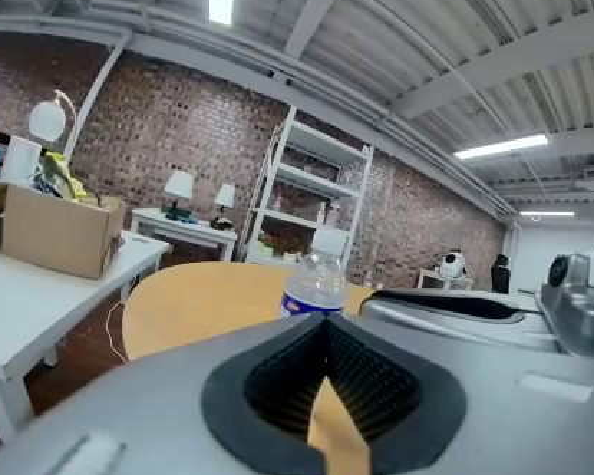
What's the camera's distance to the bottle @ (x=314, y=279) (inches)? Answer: Around 7.6 in
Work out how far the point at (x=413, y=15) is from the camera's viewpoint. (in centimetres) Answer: Around 109.3 cm
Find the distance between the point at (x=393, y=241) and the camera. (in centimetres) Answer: Around 307.1 cm
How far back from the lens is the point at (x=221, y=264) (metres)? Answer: Around 0.856 m
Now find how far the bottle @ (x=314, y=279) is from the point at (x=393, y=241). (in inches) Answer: Around 126.6 in
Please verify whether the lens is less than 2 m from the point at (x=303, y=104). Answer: No
